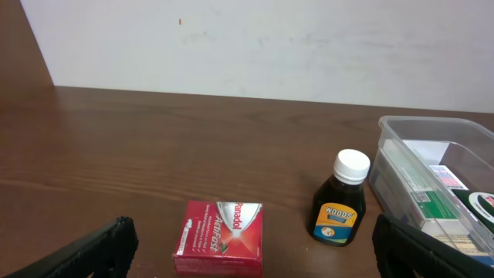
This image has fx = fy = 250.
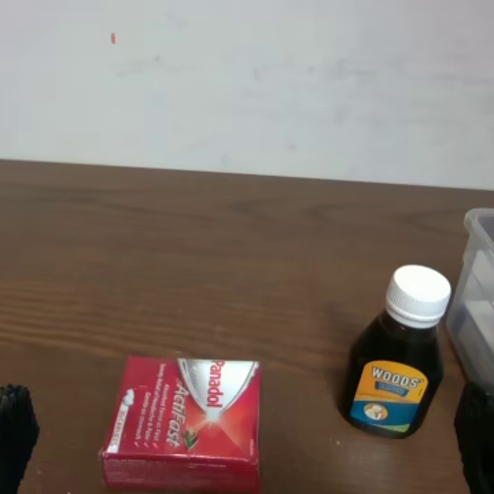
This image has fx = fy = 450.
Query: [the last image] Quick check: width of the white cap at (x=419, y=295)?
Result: Roughly 0.031 metres
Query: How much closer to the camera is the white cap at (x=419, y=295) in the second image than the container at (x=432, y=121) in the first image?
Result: 0.108 metres
